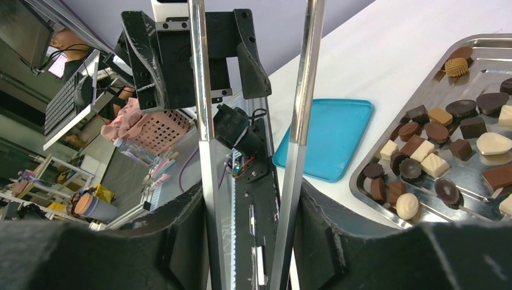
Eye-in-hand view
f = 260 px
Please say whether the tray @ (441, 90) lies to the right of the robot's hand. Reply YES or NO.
YES
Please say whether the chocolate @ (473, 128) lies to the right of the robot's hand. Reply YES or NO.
YES
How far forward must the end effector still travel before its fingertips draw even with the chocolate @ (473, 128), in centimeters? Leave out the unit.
16.4
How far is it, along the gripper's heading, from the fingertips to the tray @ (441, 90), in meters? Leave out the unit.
0.267
